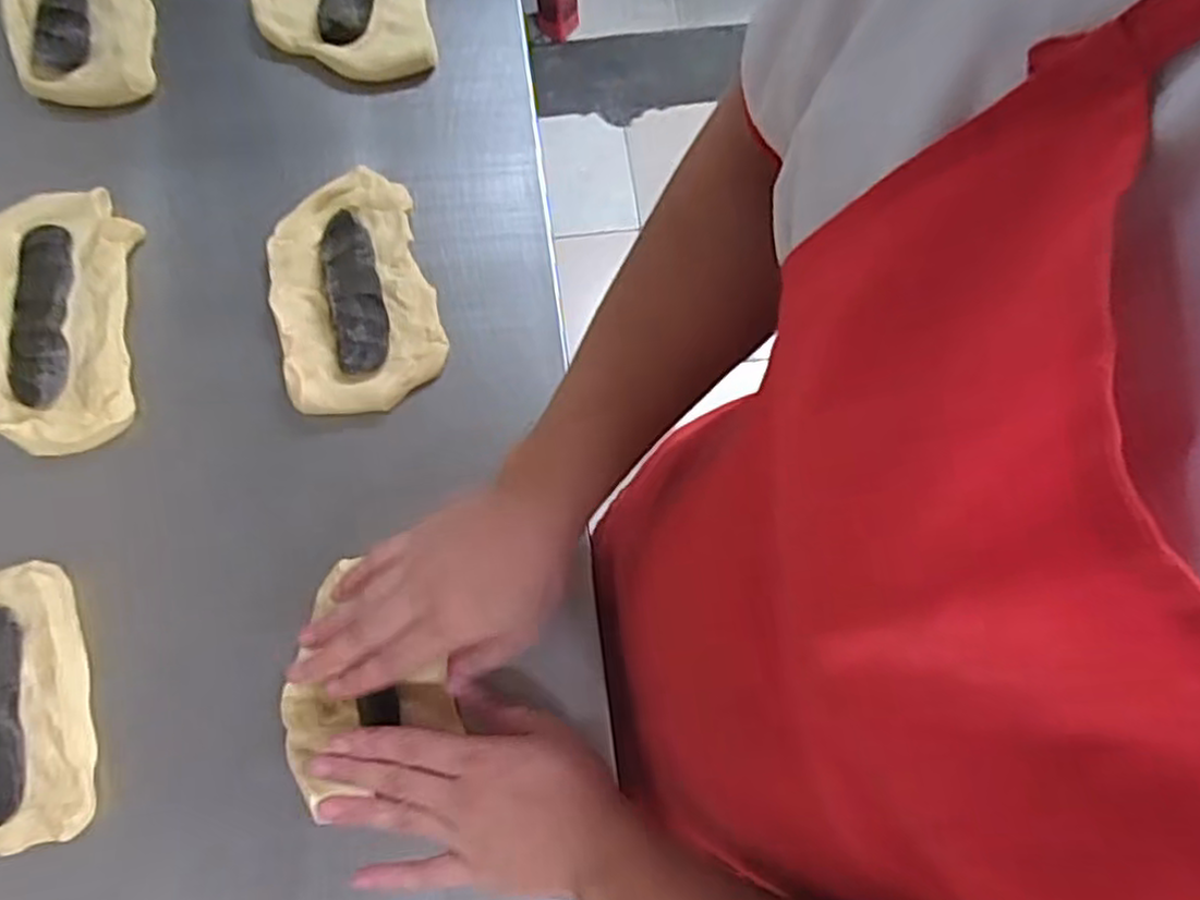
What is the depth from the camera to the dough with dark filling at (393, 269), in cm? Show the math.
Opposite edges: (359, 166), (359, 415)
Actual size across the line of sight ≈ 18.5 cm
Size in pixels = 415 - 166 = 249 px
Focal length ≈ 780 px
Depth = focal length * actual size / size in pixels = 780 * 18.5 / 249 = 58.0 cm
